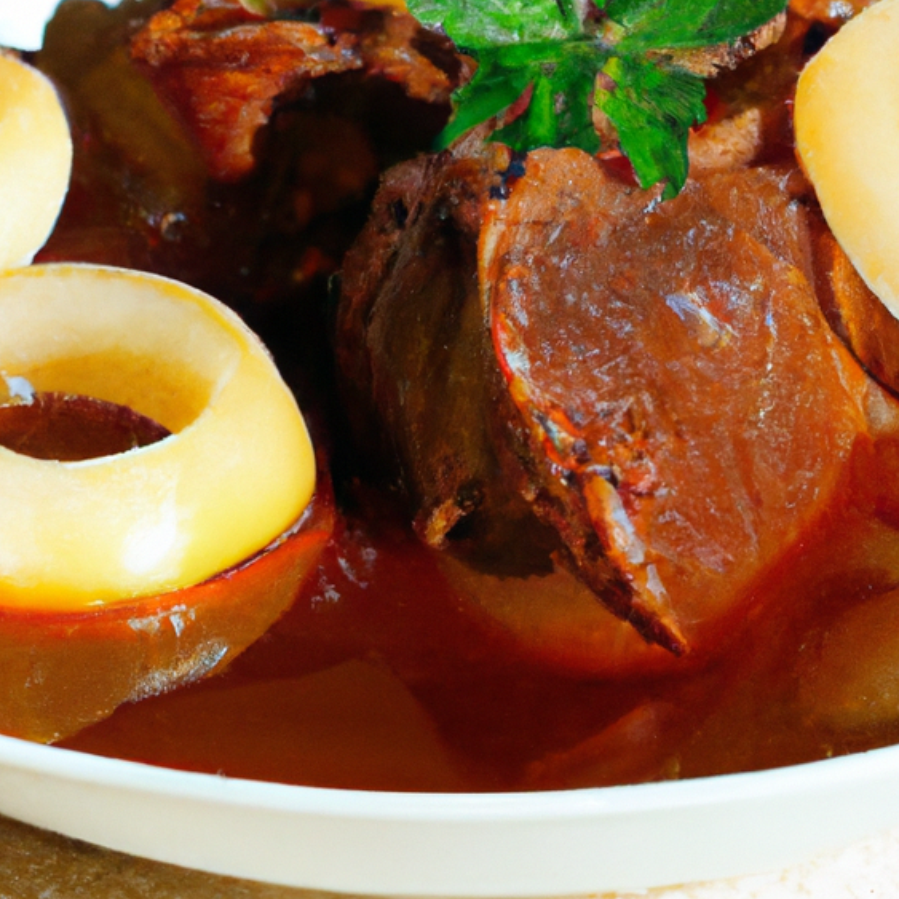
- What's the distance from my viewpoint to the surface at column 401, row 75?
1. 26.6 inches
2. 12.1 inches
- 2.
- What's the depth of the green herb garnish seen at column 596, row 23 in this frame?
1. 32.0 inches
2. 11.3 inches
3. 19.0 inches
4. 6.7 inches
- 2.
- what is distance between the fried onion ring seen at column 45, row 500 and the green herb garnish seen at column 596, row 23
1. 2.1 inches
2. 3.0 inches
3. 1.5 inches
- 2.
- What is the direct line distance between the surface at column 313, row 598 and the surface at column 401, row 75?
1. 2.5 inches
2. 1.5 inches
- 1.
